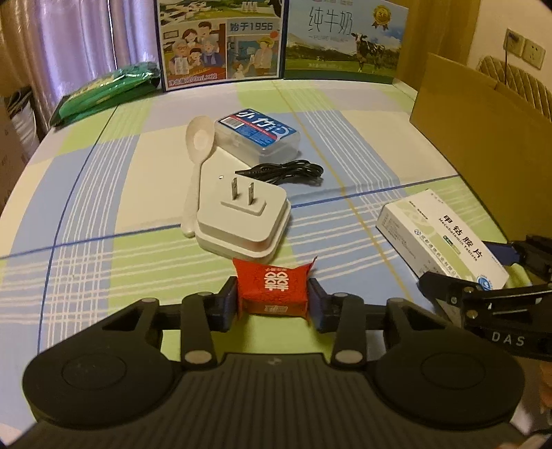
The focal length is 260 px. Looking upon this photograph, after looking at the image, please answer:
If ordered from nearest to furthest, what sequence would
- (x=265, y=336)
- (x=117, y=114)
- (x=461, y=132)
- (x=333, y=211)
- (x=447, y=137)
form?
1. (x=265, y=336)
2. (x=333, y=211)
3. (x=461, y=132)
4. (x=447, y=137)
5. (x=117, y=114)

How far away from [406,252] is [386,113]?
0.29 m

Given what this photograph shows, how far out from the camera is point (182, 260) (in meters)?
0.18

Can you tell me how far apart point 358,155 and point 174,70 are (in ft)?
1.11

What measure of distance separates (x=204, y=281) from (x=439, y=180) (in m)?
0.29

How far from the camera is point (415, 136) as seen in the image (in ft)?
1.10

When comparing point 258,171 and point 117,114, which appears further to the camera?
point 117,114

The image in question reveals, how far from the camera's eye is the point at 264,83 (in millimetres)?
422

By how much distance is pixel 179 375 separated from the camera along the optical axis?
53 millimetres

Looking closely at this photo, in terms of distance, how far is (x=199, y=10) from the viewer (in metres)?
0.30

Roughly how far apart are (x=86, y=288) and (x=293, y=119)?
0.31 meters

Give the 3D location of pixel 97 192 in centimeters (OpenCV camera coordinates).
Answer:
(-18.7, -2.9, 22.4)

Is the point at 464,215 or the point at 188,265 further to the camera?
the point at 464,215

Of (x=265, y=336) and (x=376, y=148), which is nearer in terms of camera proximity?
(x=265, y=336)

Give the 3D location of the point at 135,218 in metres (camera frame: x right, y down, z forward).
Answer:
(-0.125, -0.002, 0.207)

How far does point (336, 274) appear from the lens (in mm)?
184

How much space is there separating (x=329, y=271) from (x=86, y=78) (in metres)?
1.48

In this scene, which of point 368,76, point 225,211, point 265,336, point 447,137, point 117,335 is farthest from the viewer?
point 368,76

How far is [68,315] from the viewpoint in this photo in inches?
5.50

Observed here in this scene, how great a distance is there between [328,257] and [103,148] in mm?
307

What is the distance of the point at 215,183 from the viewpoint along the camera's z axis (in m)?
0.24

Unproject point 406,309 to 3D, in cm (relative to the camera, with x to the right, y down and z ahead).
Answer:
(5.1, 3.4, 8.7)

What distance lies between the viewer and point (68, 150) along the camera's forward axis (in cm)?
27.5
